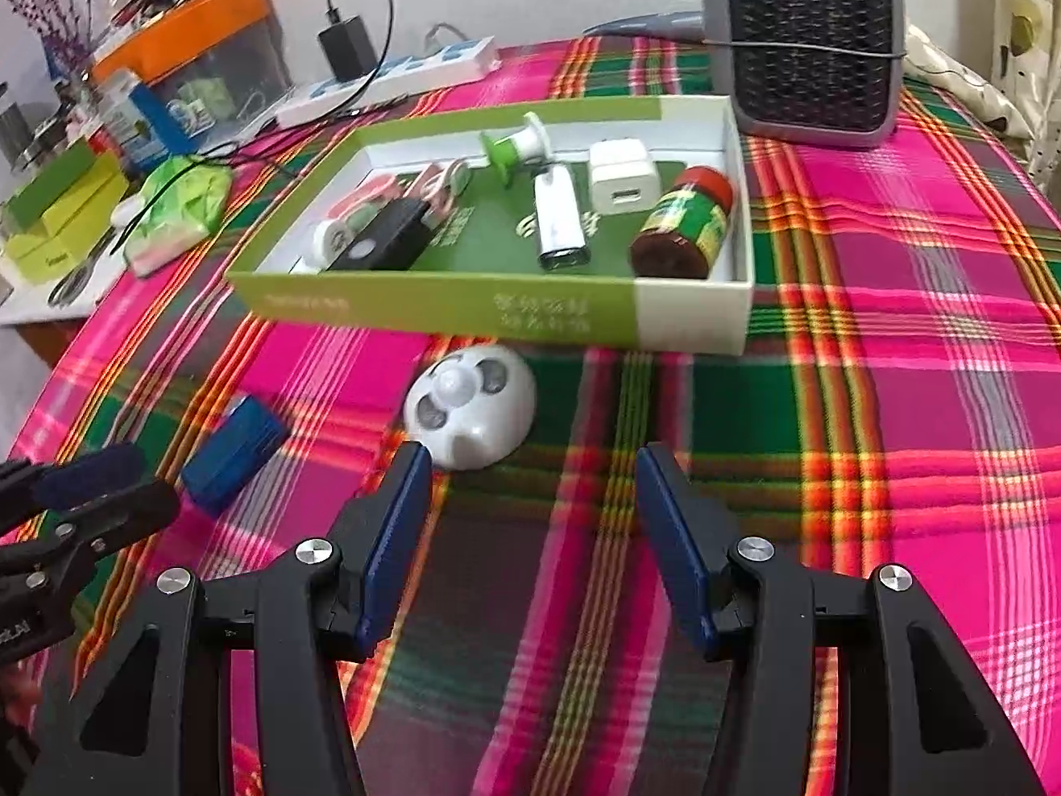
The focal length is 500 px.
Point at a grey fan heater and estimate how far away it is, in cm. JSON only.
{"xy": [802, 39], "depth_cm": 19.6}
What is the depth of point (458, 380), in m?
0.157
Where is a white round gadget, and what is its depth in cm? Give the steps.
Location: (469, 405)
Endpoints: (433, 365), (514, 451)
Apparent span = √((514 − 433)² + (451 − 365)²) = 118 px
True span ≈ 3.9 cm
Depth = focal length × true span ÷ apparent span = 500 × 3.9 ÷ 118 = 16.5 cm
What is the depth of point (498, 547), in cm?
13.8
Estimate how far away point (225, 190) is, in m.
0.368
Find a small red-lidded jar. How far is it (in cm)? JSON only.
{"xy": [682, 237], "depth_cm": 16.6}
